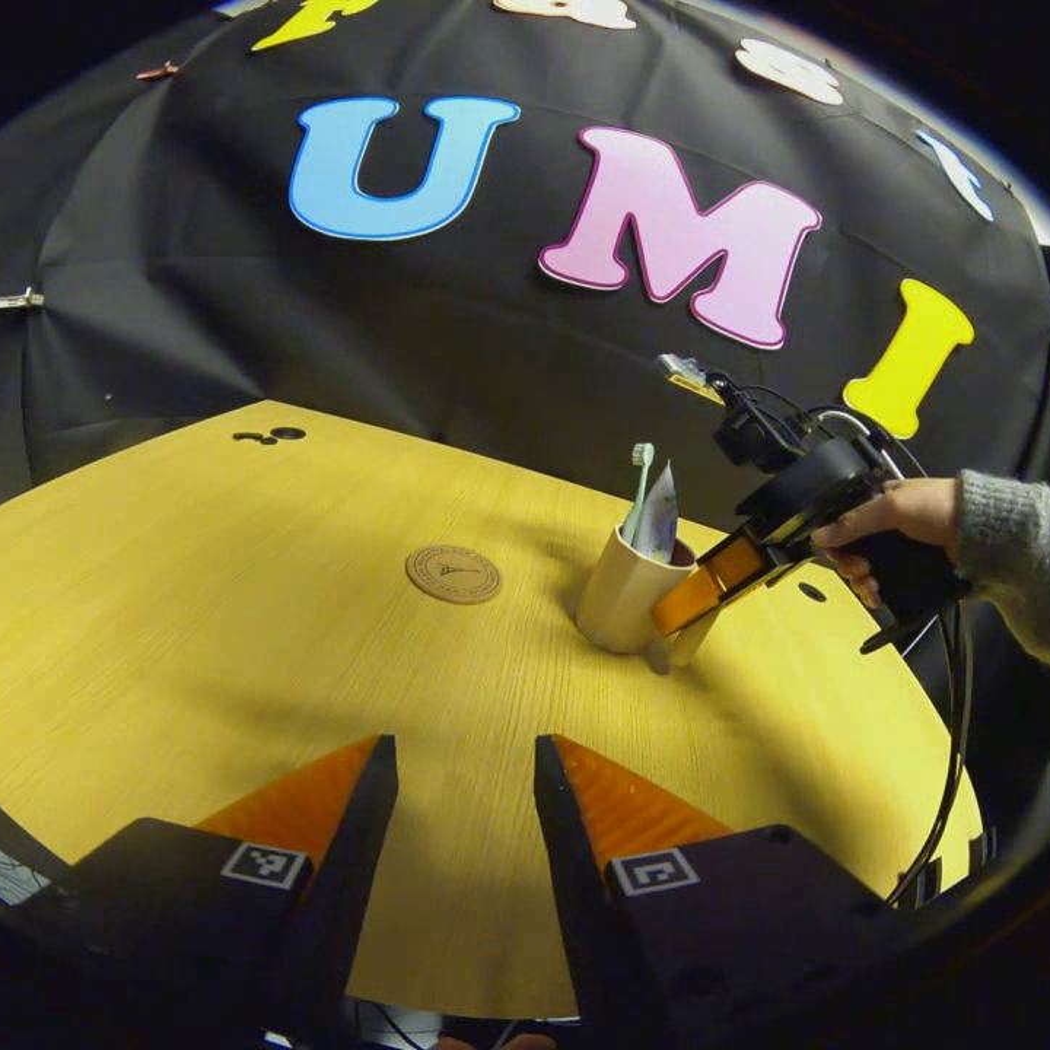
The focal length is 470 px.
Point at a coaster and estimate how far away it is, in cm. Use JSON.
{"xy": [454, 573], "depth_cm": 44.5}
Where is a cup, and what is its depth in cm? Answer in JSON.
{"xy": [629, 581], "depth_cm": 35.9}
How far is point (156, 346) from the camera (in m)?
0.607
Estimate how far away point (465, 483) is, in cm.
65.1
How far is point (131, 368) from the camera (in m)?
0.601
